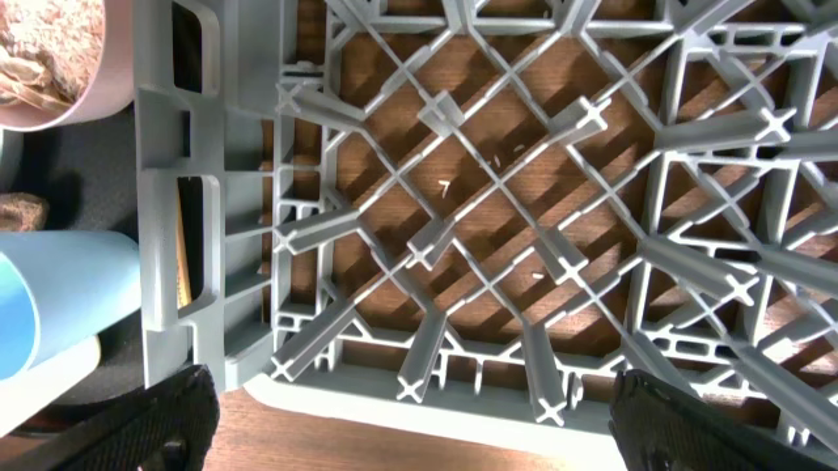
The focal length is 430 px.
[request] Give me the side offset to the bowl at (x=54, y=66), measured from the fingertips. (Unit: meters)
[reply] 0.205 m left to line up with the bowl at (x=54, y=66).
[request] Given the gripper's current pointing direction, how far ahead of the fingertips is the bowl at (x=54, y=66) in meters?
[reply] Approximately 0.182 m.
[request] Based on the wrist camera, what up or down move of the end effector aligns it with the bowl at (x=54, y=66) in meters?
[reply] You need 0.059 m up.
